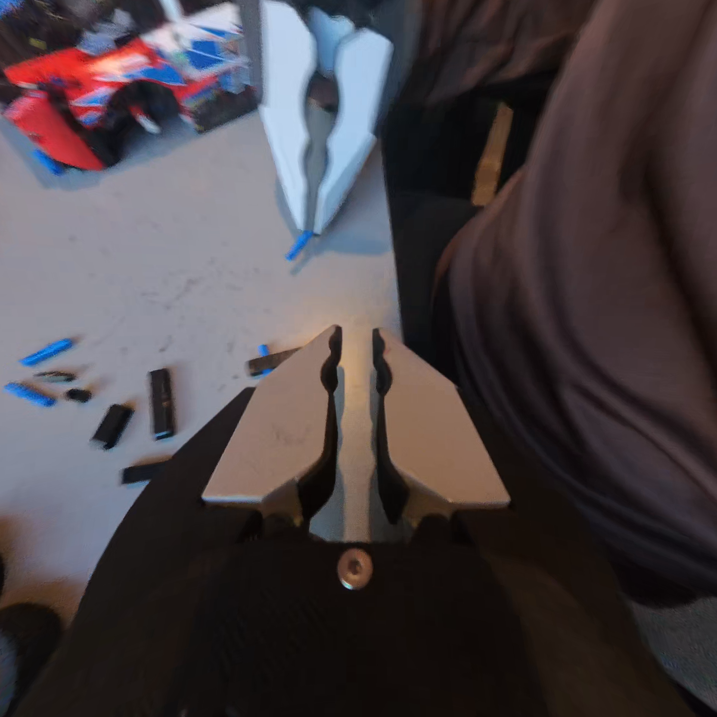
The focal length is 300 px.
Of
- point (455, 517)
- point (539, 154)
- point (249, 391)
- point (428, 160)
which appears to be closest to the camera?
point (455, 517)

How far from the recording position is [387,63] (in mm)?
159

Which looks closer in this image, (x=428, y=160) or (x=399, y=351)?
(x=399, y=351)

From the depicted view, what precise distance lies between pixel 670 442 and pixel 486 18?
1.040 ft

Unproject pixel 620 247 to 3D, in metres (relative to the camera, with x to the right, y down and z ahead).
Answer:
(0.126, -0.054, 0.145)

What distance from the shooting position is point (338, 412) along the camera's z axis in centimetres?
17.4

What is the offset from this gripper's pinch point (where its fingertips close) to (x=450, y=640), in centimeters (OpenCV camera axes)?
(1.3, 5.5, -11.0)

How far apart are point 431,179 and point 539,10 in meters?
0.724

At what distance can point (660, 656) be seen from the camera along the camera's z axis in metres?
0.701

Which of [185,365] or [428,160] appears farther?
[428,160]

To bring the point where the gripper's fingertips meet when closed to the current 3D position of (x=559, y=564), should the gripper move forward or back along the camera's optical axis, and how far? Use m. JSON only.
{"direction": "back", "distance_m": 0.098}

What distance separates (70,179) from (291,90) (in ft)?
0.580

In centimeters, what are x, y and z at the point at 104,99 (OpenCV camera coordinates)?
(-16.2, -16.5, 19.2)

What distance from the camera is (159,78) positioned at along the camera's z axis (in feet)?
0.651

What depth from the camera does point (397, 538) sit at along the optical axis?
15.5 centimetres

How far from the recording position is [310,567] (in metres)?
0.050

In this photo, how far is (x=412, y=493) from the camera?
2.66 inches

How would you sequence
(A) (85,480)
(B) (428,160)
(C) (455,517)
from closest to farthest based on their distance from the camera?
(C) (455,517) < (A) (85,480) < (B) (428,160)

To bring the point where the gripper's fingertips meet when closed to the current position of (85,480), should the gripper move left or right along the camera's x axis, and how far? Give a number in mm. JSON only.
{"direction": "left", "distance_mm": 139}

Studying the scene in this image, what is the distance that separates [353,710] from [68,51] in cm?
32.7

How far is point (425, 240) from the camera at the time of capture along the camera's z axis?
1.052 feet

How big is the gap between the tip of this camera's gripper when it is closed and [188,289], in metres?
0.119

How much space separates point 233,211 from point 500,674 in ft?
0.825

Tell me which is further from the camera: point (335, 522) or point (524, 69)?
point (524, 69)

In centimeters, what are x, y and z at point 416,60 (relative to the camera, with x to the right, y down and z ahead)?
(4.6, -23.6, 23.9)

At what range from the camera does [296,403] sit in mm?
88

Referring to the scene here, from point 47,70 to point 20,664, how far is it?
30.0 centimetres
